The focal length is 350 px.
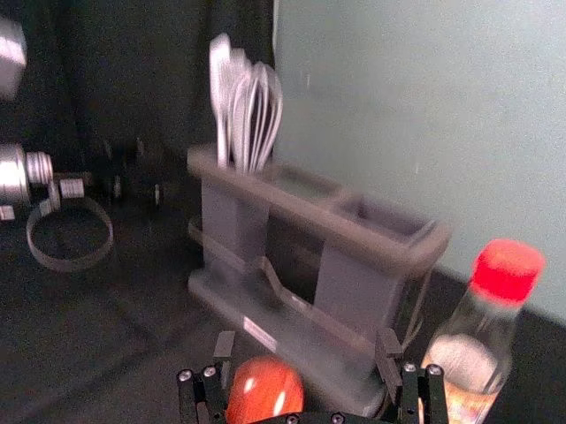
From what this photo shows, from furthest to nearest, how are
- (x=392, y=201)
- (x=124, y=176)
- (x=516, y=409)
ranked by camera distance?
(x=392, y=201) → (x=124, y=176) → (x=516, y=409)

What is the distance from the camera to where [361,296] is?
24.6cm

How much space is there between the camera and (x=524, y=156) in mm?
631

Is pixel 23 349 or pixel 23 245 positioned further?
pixel 23 245

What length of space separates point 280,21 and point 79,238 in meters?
0.72

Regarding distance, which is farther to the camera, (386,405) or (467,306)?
(386,405)

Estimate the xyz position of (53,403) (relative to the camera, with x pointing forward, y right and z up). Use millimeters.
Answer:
(273, -181, -151)

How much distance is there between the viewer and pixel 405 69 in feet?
2.37

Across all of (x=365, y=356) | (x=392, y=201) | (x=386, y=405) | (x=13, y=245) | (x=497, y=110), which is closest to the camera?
(x=365, y=356)

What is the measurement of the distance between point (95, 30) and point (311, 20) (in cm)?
47.6

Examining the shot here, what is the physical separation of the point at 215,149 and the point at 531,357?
38.8 centimetres

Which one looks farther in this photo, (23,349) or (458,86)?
(458,86)

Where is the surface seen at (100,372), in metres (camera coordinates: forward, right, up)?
(0.299, -0.157, -0.138)

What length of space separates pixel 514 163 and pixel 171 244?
2.045 ft

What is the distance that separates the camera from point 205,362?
31.4 cm

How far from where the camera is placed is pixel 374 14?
28.66 inches

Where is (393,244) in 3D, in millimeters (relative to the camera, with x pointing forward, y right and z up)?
(211, 68, -19)

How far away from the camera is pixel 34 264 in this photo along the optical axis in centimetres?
41.2

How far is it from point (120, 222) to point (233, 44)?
56.9 cm

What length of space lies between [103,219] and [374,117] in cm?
59.8

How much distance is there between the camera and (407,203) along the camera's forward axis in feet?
2.64

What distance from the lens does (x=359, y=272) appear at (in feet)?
0.79

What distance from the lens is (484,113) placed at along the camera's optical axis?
653 mm
